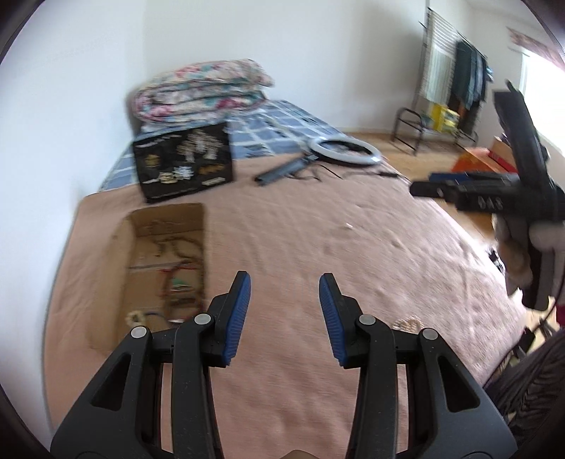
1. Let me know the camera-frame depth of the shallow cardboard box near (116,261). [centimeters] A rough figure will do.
28 cm
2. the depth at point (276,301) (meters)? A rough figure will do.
0.29 m
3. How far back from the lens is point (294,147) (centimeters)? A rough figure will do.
73 cm
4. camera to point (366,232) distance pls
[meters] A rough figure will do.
0.41 m
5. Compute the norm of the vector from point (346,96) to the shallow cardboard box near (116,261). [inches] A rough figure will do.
78 in
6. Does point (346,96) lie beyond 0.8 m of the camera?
yes
